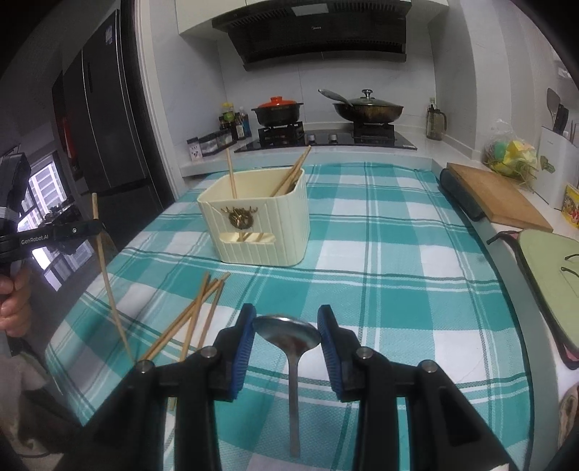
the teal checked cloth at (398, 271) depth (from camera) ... 12in
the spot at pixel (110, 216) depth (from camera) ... 47in
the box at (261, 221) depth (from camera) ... 12in
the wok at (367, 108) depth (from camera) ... 27in
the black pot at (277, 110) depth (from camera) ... 33in
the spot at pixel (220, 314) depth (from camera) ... 12in
